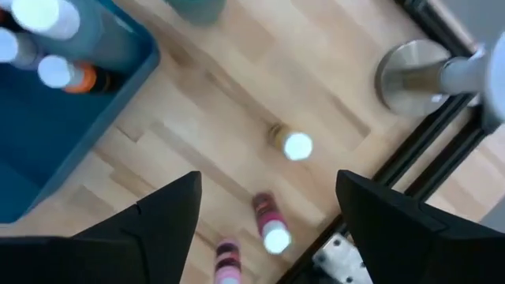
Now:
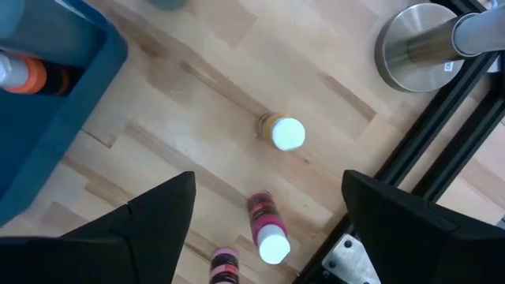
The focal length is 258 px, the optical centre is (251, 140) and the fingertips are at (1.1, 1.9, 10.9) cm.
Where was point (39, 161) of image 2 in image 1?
[79, 150]
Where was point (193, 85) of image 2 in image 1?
[214, 93]
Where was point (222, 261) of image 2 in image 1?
[226, 249]
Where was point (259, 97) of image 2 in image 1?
[272, 108]
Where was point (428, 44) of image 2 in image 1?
[420, 77]
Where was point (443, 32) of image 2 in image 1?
[433, 69]
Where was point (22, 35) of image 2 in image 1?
[96, 49]
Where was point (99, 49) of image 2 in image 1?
[144, 59]
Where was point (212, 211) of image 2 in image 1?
[221, 205]
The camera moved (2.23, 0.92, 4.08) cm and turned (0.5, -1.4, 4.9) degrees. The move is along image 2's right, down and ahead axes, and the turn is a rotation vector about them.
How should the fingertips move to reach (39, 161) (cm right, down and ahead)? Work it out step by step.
Same point in image 1: (79, 150)
Lens distortion: small
Corrected for the turn = (79, 150) rotated by (-0.5, 1.4, -4.9) degrees = (89, 166)
Disparity in x = 89 − 39 = 50 px
Pixels from centre = 89 − 251 = -162 px
Depth = (focal length × move right − pixels from centre × move ahead) / disparity = (258 × 2.23 − (-162) × 4.08) / 50 = (575.34 − (-660.96)) / 50 = 1236.3 / 50 = 24.7 cm
Right of the camera ≈ -20.6 cm
Down from the camera ≈ 2.1 cm
Offset = (right, down, depth) − fingertips = (-20.6, 2.1, 24.7) − (1.1, 1.9, 10.9) = (-21.7, 0.2, 13.8) cm
Between the fingers? no
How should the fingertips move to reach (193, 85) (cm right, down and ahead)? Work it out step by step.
Same point in image 1: (214, 93)
Lens distortion: small
Corrected for the turn = (214, 93) rotated by (-0.5, 1.4, -4.9) degrees = (217, 99)
Disparity in x = 217 − 193 = 24 px
Pixels from centre = 217 − 251 = -34 px
Depth = (focal length × move right − pixels from centre × move ahead) / disparity = (258 × 2.23 − (-34) × 4.08) / 24 = (575.34 − (-138.72)) / 24 = 714.06 / 24 = 29.8 cm
Right of the camera = (x − centre x) × depth / focal length = (193 − 251) × 29.8 / 258 = -6.7 cm
Down from the camera = (y − centre y) × depth / focal length = (85 − 140) × 29.8 / 258 = -6.4 cm
Offset = (right, down, depth) − fingertips = (-6.7, -6.4, 29.8) − (1.1, 1.9, 10.9) = (-7.8, -8.3, 18.9) cm
Between the fingers? no
